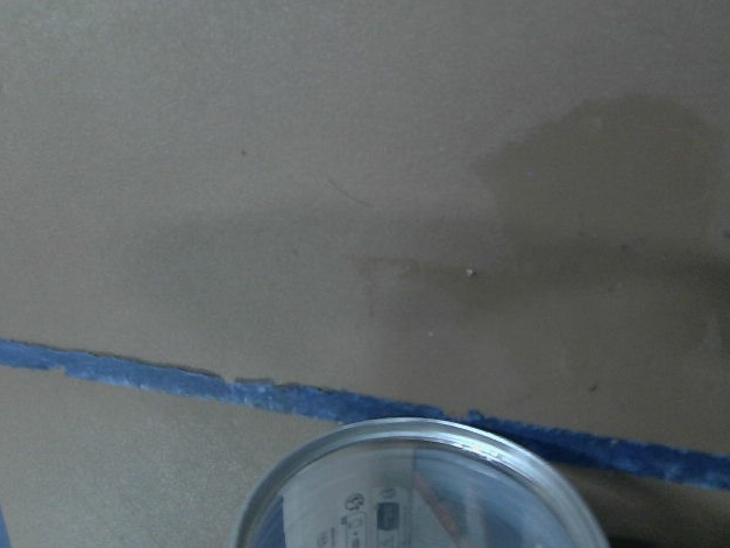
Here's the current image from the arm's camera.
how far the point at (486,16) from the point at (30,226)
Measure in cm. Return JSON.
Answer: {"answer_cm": 13.4}
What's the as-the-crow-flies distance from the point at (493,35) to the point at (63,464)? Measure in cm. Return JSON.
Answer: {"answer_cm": 18.6}
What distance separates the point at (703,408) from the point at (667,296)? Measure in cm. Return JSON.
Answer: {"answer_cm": 2.9}
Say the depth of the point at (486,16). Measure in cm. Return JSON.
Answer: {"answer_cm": 11.0}
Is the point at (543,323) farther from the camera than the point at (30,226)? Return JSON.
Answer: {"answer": false}
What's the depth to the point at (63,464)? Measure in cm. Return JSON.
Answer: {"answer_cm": 18.3}
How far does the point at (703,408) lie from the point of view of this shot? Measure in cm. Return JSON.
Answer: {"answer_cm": 12.5}
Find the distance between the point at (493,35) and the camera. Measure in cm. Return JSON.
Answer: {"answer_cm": 11.1}
